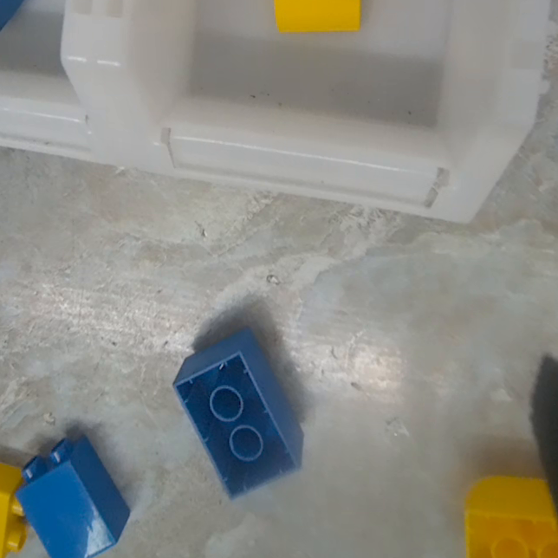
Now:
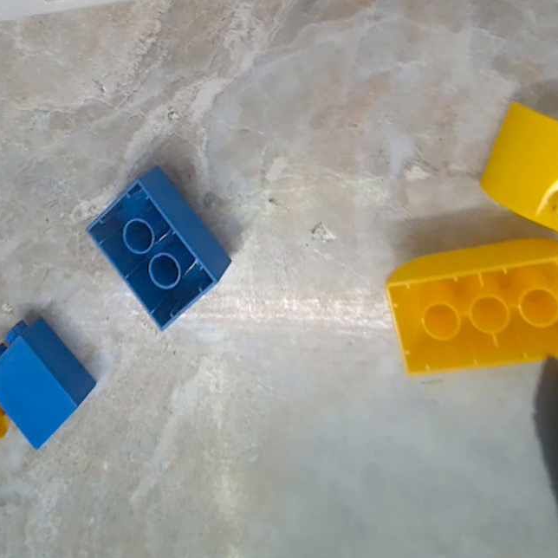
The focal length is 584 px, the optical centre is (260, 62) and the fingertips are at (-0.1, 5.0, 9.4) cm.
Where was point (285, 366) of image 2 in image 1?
[330, 539]
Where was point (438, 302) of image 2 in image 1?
[510, 536]
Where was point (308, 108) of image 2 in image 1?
[411, 309]
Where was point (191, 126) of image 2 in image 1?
[289, 293]
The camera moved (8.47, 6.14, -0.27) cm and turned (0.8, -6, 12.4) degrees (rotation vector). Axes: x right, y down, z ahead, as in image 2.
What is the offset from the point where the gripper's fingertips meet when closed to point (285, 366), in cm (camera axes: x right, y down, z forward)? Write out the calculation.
Same point in image 1: (330, 539)
Lens distortion: small
Corrected for the turn = (330, 539) rotated by (-0.8, 6, -12.4) degrees = (501, 532)
Disparity in x = 501 - 285 = 216 px
Pixels from centre = 501 - 260 = 241 px
Depth = (focal length × move right - pixels from centre × move ahead) / disparity = (584 × 8.47 - 241 × (-0.27)) / 216 = (4946.48 - (-65.07)) / 216 = 5011.55 / 216 = 23.2 cm
Right of the camera ≈ 1.0 cm
Down from the camera ≈ 11.4 cm
From the fingertips = (right, down, depth) - fingertips = (1.0, 11.4, 23.2) - (-0.1, 5.0, 9.4) = (1.1, 6.4, 13.8) cm
Would closing now pinch that exact spot? no
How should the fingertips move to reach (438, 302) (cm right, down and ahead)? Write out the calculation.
Same point in image 1: (510, 536)
Lens distortion: small
Corrected for the turn = (510, 536) rotated by (-0.8, 6, -12.4) degrees = (696, 503)
Disparity in x = 696 - 438 = 258 px
Pixels from centre = 696 - 260 = 436 px
Depth = (focal length × move right - pixels from centre × move ahead) / disparity = (584 × 8.47 - 436 × (-0.27)) / 258 = (4946.48 - (-117.72)) / 258 = 5064.2 / 258 = 19.6 cm
Right of the camera ≈ 6.1 cm
Down from the camera ≈ 7.6 cm
From the fingertips = (right, down, depth) - fingertips = (6.1, 7.6, 19.6) - (-0.1, 5.0, 9.4) = (6.2, 2.6, 10.2) cm
Would closing now pinch that exact spot? no
